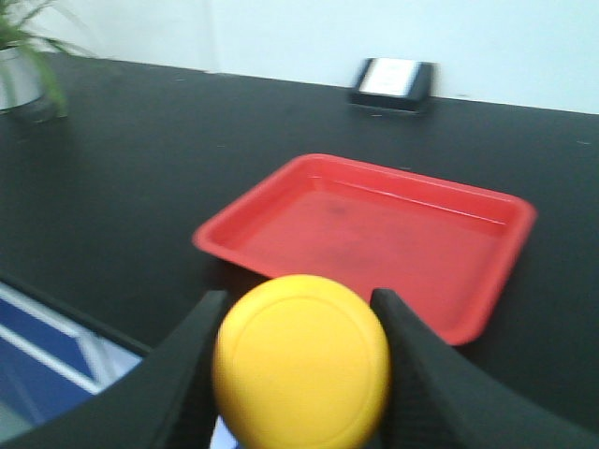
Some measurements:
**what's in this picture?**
a gripper with a smooth, round yellow object between its dark fingers is in front of a black table with a red tray on it, with a small black device with a pale top and a potted plant further back.

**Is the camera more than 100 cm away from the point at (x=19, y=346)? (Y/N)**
N

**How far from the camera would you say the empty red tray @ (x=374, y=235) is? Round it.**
57 cm

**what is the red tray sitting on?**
it's sitting on a black table.

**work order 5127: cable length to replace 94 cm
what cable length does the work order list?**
94 cm

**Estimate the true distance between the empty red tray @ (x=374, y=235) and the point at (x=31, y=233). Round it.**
47 cm

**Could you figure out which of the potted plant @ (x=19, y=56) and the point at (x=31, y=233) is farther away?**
The potted plant @ (x=19, y=56)

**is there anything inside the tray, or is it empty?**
it looks empty.

